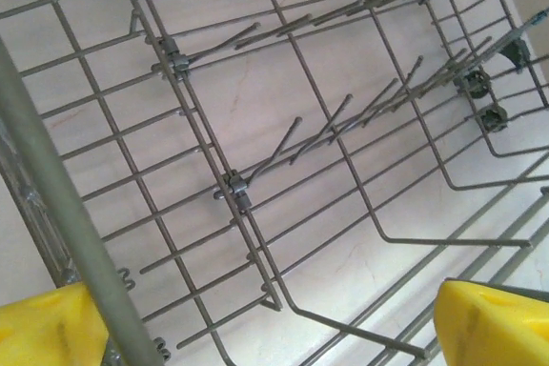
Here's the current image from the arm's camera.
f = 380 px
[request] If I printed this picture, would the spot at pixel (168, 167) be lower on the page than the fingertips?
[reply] No.
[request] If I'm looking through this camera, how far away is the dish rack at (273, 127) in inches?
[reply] 13 inches.
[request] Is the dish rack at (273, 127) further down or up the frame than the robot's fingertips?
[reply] Up.
